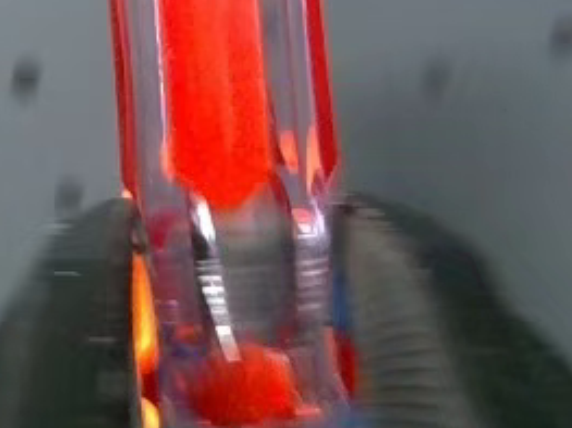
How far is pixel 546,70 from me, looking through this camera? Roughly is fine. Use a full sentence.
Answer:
The estimated depth of pixel 546,70 from the camera is 18 cm.
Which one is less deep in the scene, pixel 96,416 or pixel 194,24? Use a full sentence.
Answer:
Between pixel 96,416 and pixel 194,24, the lens is nearest to pixel 96,416.
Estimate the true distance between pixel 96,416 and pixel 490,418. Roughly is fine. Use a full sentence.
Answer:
The direct distance between pixel 96,416 and pixel 490,418 works out to 3 cm.
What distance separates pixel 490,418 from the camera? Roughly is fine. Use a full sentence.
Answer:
The distance between the lens and pixel 490,418 is 7 cm.
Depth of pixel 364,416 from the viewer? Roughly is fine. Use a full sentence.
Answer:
The estimated depth of pixel 364,416 from the camera is 8 cm.
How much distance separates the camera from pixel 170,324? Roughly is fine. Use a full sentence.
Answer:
In camera coordinates, pixel 170,324 has a depth of 9 cm.
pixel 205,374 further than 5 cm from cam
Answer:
yes
